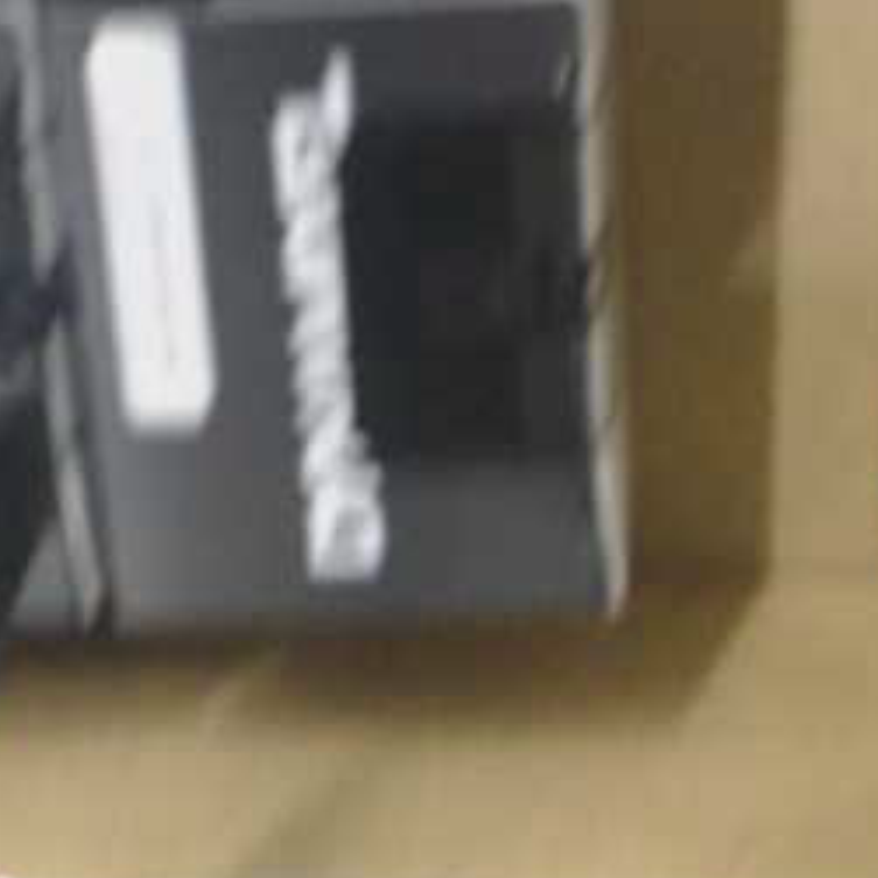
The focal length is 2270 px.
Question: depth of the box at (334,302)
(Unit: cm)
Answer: roughly 20.3 cm

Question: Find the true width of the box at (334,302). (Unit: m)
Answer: roughly 0.048 m

